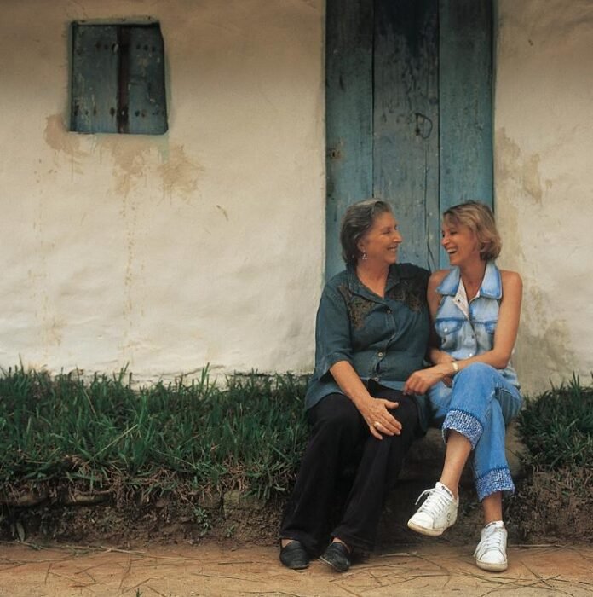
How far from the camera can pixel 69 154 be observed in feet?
17.6

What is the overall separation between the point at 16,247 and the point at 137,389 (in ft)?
3.01

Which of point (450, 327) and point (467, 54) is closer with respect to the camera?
point (450, 327)

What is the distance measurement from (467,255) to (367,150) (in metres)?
1.16

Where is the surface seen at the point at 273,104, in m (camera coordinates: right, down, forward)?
(-0.11, -0.96, 5.38)

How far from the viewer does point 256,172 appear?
5.38 meters

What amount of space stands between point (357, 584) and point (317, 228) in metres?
1.98

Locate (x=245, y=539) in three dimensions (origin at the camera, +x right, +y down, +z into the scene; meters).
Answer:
(-0.21, 0.99, 4.50)

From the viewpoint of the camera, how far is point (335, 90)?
554cm

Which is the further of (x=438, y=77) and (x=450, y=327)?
(x=438, y=77)

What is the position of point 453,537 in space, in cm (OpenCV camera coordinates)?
(66, 100, 459)

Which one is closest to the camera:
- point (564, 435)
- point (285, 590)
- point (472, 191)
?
point (285, 590)

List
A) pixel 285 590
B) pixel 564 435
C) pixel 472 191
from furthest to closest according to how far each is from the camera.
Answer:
pixel 472 191 > pixel 564 435 > pixel 285 590

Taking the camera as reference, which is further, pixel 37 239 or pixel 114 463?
pixel 37 239

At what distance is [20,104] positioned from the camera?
5.37 meters

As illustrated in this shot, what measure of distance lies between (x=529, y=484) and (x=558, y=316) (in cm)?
105

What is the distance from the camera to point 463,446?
4.16 m

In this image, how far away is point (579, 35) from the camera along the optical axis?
207 inches

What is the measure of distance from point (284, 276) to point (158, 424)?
3.40 ft

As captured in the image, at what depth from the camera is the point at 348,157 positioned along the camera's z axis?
5.56 meters

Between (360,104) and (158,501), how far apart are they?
229 centimetres

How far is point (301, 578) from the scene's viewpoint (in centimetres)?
409

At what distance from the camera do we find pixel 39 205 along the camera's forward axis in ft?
17.6
